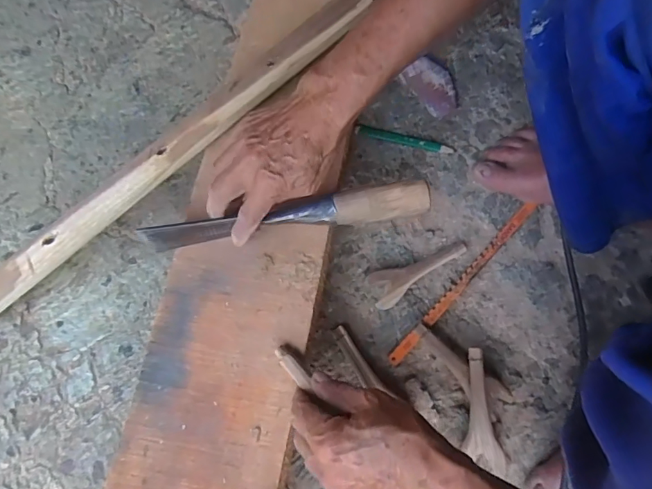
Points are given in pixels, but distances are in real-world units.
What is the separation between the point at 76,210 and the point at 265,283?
221mm

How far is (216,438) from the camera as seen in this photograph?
42.3 cm

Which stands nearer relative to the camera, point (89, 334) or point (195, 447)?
point (195, 447)

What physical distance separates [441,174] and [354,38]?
0.228 meters

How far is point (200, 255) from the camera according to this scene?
469 mm

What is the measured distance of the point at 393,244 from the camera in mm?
535

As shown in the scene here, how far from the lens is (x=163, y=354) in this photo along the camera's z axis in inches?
17.51

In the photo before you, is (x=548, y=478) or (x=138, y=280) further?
(x=138, y=280)

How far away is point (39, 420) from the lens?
496mm

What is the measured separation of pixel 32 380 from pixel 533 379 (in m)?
0.536

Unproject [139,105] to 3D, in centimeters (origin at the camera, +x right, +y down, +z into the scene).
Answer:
(-23.7, -17.8, 58.8)

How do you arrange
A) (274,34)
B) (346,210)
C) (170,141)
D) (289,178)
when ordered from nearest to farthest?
(289,178) < (346,210) < (170,141) < (274,34)

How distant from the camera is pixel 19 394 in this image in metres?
0.503

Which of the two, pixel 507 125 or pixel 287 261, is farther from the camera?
pixel 507 125

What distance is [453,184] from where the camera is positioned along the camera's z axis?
1.813 ft

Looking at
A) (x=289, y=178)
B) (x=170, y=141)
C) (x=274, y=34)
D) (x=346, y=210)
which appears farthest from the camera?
(x=274, y=34)

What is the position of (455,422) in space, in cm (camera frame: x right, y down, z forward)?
(13.5, 18.4, 48.0)

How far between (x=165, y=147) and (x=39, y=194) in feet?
0.640

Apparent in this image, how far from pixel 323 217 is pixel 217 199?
0.333ft

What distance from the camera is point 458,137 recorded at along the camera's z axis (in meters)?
0.566

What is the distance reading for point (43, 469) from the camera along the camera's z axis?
48.3 centimetres

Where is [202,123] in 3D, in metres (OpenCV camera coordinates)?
(-0.129, -0.128, 0.484)

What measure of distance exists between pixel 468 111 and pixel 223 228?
0.342 metres
